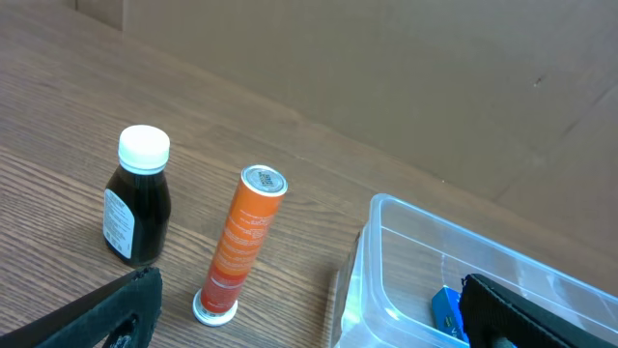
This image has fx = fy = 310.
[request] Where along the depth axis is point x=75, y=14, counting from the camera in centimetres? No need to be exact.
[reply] 58 cm
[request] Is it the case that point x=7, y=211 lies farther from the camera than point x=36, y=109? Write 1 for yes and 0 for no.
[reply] 0
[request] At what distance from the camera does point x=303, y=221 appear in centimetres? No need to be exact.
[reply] 37 cm
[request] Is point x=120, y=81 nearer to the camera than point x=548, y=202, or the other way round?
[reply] point x=120, y=81
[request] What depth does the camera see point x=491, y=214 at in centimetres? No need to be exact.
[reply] 59 cm
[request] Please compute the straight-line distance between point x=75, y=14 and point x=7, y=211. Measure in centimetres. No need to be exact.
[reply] 50 cm
